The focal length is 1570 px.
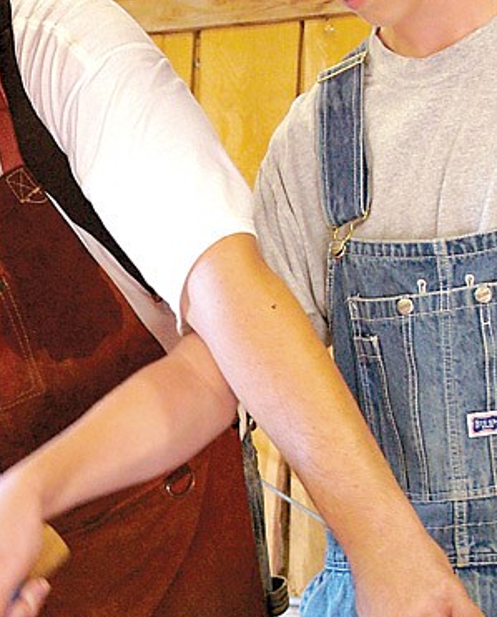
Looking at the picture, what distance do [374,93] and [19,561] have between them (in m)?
0.74

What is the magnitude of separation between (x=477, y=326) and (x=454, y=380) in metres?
0.07

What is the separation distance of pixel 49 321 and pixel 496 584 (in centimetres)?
69

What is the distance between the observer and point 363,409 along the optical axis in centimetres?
186

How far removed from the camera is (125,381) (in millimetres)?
1915

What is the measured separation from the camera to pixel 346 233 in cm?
189

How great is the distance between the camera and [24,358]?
207 cm

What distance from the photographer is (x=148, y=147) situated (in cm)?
186

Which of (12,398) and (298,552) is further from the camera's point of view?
(298,552)

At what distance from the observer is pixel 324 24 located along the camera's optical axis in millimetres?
5400

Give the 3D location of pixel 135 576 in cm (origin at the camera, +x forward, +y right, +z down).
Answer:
(210, -15, 36)

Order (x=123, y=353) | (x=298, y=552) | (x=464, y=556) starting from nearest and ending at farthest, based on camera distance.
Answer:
(x=464, y=556), (x=123, y=353), (x=298, y=552)

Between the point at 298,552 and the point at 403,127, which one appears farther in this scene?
the point at 298,552

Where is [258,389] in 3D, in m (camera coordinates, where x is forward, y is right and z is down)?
(1.73, 0.01, 0.09)

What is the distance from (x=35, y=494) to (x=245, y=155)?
3861 mm

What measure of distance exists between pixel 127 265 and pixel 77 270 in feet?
0.23

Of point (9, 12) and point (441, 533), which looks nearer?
point (441, 533)

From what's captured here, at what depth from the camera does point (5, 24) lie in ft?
6.75

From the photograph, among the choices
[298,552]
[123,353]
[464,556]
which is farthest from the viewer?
[298,552]

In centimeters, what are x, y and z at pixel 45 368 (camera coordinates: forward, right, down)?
(207, -27, 8)

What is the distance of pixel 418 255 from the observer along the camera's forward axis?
1.81 m

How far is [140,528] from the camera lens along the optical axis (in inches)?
82.7

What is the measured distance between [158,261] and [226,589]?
52 centimetres
